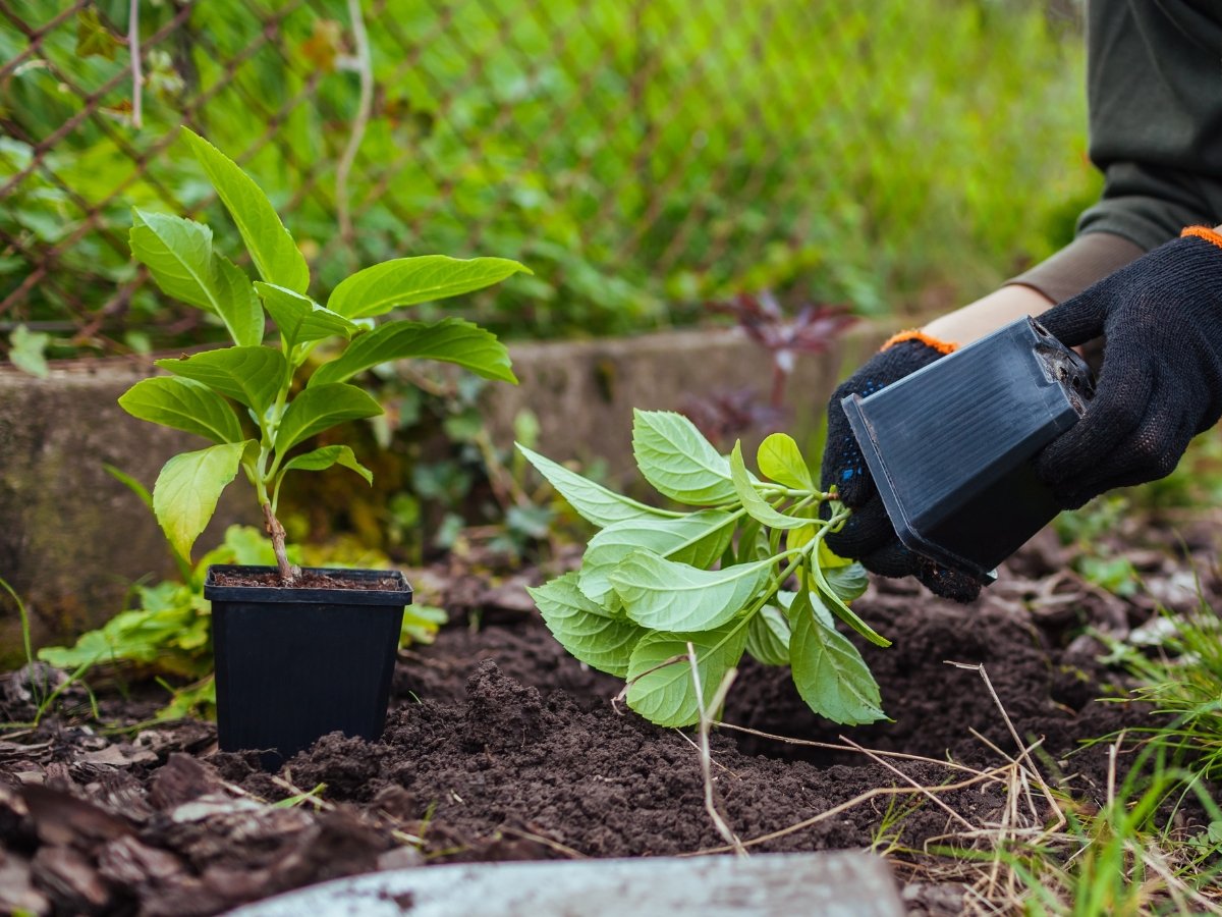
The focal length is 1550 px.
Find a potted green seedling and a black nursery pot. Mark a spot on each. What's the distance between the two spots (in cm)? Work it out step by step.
Potted green seedling: pixel (212, 396), depth ≈ 76.6 cm
Black nursery pot: pixel (974, 442), depth ≈ 74.5 cm
Gap in the image plane ≈ 37.5 cm
Depth gap = 76.6 - 74.5 = 2.1 cm
Total distance = √(gap in the image plane² + depth gap²) = √(37.5² + 2.1²) = 37.6 cm
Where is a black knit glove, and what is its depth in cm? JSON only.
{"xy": [1157, 360], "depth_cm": 74.4}
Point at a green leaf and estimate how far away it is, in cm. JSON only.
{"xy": [424, 346], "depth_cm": 78.6}
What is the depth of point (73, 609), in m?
0.988
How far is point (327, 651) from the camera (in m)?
0.754
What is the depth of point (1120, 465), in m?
0.739
